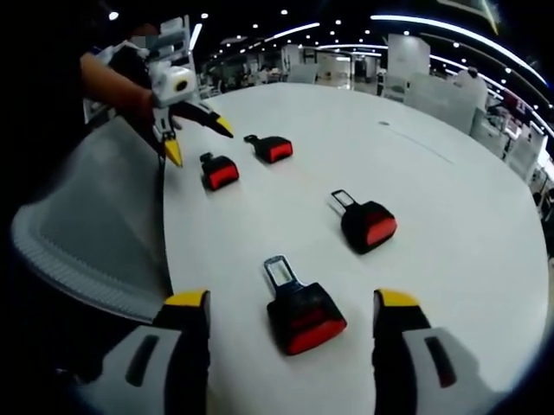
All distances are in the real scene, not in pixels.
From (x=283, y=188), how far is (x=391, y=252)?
6.40 inches

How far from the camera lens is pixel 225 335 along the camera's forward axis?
12.4 cm

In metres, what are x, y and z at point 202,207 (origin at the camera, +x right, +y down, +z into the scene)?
(-0.114, -0.008, 0.243)

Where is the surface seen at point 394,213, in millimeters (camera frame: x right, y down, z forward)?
(143, 1, 204)

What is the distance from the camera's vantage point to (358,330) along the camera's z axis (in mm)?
118

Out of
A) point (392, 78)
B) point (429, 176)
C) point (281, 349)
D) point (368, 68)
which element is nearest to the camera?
point (281, 349)

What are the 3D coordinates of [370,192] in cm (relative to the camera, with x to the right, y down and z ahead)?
(12.3, -2.8, 23.5)

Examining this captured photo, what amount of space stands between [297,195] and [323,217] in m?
0.050

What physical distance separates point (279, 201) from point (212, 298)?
0.142 meters

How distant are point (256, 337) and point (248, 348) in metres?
0.012

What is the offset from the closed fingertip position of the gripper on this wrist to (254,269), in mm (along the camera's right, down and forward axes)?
(-31, -7, 45)

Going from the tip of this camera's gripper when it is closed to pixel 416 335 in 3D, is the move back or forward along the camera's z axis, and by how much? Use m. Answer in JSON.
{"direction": "back", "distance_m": 0.082}

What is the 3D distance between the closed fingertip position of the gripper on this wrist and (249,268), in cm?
5.9

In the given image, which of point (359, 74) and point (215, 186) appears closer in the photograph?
point (215, 186)

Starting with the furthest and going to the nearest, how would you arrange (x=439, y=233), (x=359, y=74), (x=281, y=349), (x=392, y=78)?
1. (x=359, y=74)
2. (x=392, y=78)
3. (x=439, y=233)
4. (x=281, y=349)

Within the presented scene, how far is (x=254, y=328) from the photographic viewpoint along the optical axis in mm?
129

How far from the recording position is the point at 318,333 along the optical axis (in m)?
0.103

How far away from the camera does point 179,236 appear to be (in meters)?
0.208

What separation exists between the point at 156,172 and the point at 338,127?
463 mm

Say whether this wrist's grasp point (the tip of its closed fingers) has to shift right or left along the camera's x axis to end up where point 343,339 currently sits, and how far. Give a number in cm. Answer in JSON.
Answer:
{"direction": "right", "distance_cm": 4.4}

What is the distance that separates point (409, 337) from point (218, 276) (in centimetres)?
16.7

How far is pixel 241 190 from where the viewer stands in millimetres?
260

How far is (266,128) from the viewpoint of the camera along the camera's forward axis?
1.482 ft

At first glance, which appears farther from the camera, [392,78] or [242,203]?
[392,78]

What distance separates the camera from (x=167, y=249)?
0.194 meters

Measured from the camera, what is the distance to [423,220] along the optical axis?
189 millimetres

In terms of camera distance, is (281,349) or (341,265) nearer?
(281,349)
